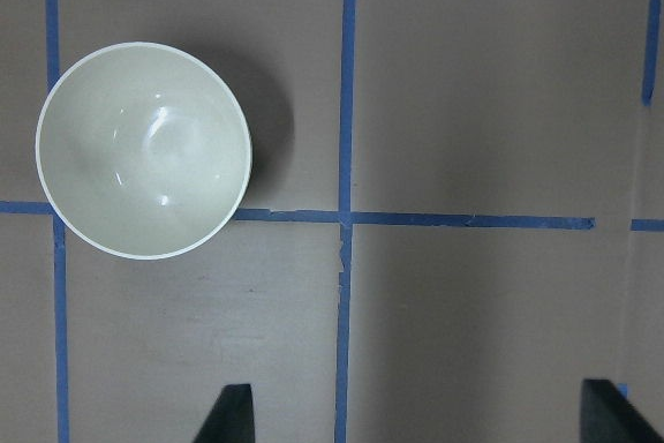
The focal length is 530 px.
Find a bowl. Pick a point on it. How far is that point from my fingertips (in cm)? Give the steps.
Where the fingertips would meet: at (413, 392), depth ~ 16.0 cm
Bowl: at (144, 140), depth ~ 44.1 cm
Ahead = object depth - fingertip depth = 44.1 - 16.0 = 28.1 cm
Right of the fingertips ~ -20.0 cm
Down from the fingertips ~ -10.7 cm
Total distance = sqrt(ahead**2 + right**2 + down**2) = sqrt(28.1**2 + (-20.0)**2 + (-10.7)**2) = 36.1 cm
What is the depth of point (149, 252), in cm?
39.8
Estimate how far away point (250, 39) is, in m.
0.43
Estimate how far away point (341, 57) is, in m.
0.43
